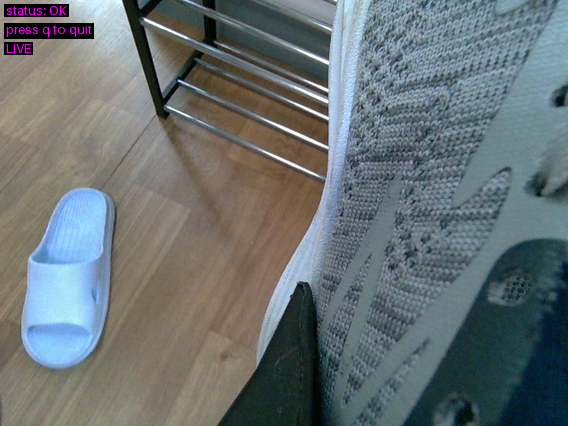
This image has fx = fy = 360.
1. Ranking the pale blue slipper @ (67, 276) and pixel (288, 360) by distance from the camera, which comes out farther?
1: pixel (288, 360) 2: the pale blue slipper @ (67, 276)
2
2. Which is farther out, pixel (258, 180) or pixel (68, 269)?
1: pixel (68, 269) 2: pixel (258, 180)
2
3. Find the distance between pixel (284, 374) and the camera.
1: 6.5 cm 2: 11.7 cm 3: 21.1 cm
1
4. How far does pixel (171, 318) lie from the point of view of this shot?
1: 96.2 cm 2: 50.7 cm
2
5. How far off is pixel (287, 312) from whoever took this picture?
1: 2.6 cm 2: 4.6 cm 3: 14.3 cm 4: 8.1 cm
4
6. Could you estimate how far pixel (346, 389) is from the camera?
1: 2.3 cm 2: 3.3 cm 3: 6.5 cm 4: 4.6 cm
3
